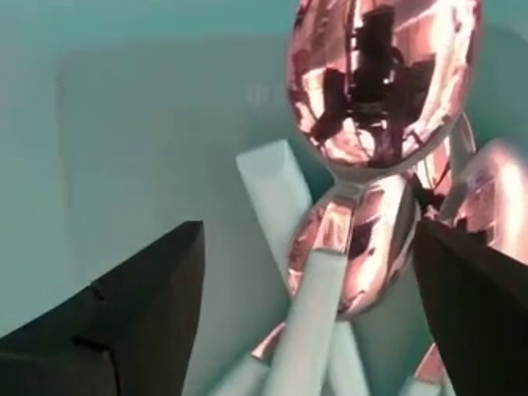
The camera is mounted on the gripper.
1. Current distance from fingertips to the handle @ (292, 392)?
78 millimetres
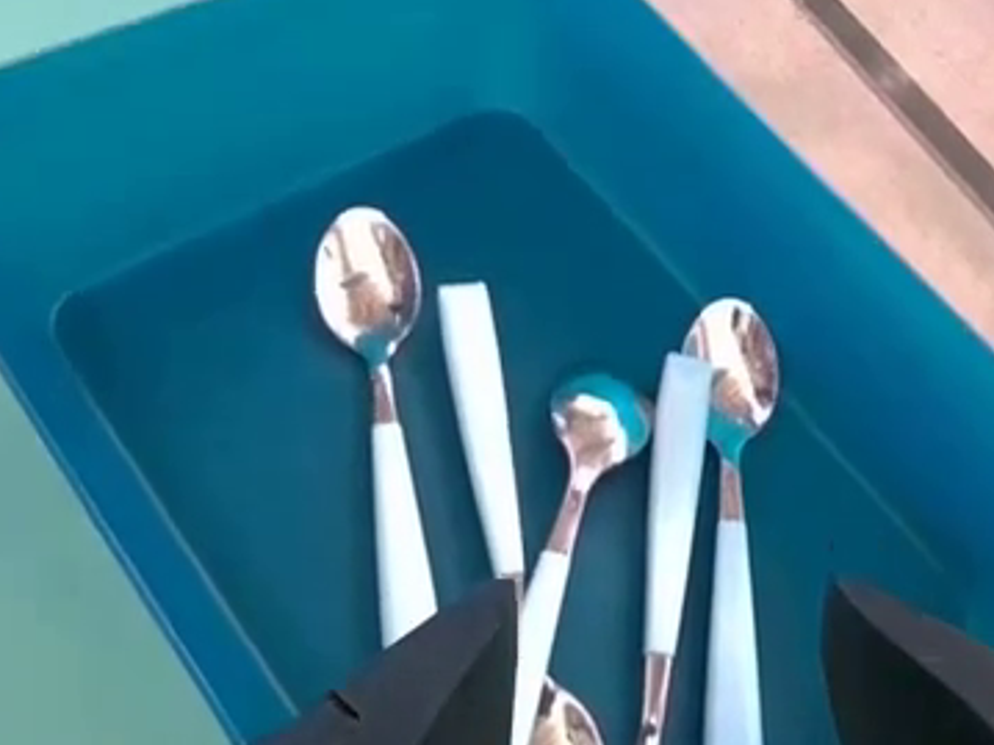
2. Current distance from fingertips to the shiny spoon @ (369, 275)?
187 millimetres
